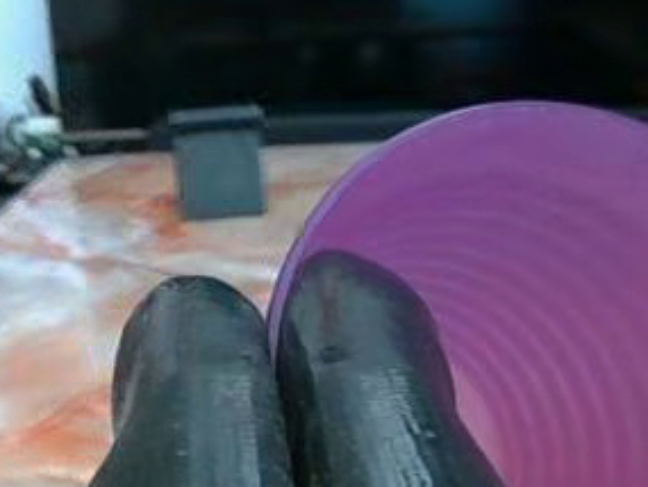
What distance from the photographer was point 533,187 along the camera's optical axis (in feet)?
0.430

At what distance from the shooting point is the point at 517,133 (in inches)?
4.80

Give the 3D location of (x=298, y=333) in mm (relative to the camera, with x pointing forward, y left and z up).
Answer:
(90, 3, -9)

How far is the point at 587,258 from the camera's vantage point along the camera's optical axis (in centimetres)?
13.7

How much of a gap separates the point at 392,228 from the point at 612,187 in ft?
0.097

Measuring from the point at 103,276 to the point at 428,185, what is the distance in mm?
492

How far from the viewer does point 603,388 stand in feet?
0.465

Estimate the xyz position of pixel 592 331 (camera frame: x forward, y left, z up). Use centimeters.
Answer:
(14.1, -3.9, -1.3)

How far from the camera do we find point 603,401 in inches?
5.58

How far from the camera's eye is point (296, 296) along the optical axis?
0.097 meters

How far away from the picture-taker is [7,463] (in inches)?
14.69

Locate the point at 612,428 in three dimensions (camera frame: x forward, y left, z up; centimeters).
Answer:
(14.0, -4.2, -2.7)

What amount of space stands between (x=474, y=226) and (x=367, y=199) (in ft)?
0.077

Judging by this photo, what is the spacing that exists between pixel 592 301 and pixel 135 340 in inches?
2.92

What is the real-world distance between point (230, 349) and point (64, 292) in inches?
20.05

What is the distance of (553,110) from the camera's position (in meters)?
0.119

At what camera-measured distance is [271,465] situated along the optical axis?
0.223 ft

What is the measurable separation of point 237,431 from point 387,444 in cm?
1.1
